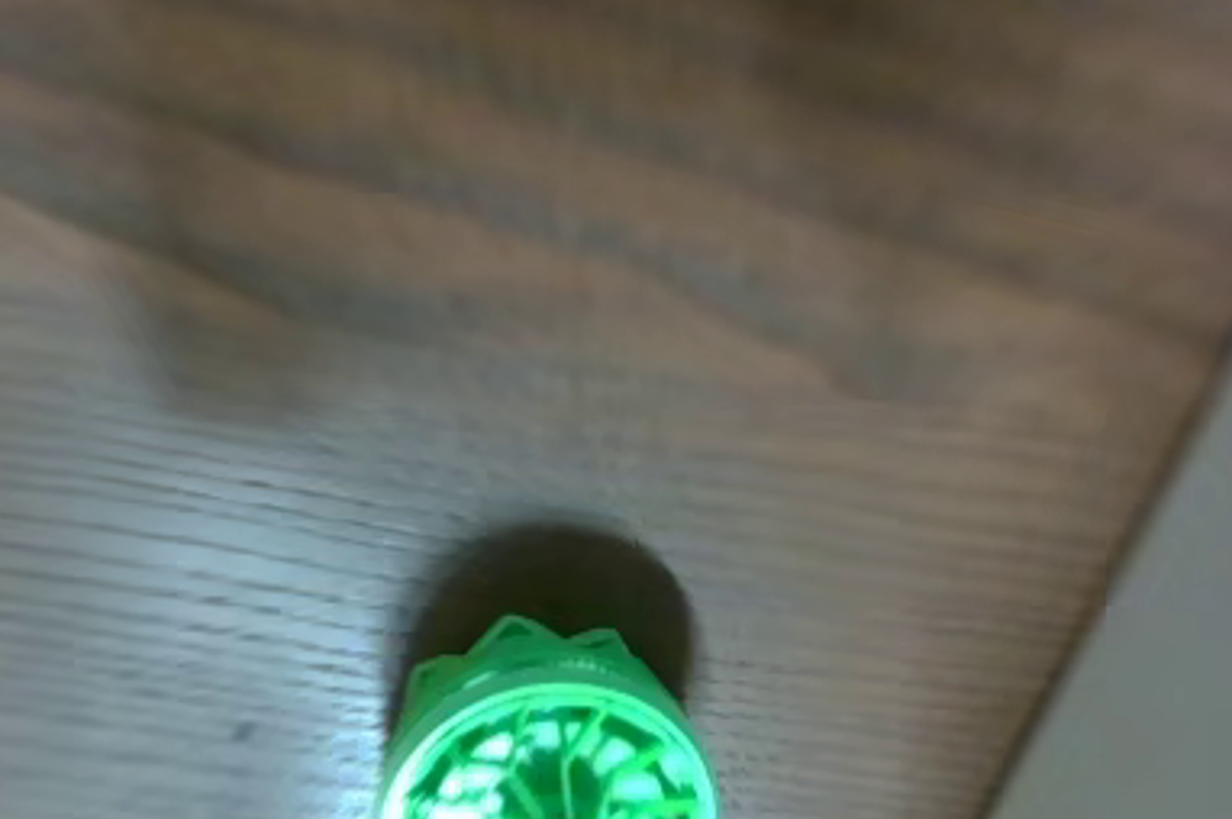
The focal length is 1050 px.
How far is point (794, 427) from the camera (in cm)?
16.1
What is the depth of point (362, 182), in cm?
14.4
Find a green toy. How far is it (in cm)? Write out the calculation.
Position in the image: (546, 804)
Endpoints: (389, 769), (715, 815)
Span in pixels = sqrt((715 - 389)**2 + (815 - 769)**2) = 329 px
Real span ~ 4.8 cm
Depth = focal length * real span / span in pixels = 1050 * 4.8 / 329 = 15.3 cm
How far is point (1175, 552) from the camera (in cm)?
16.8
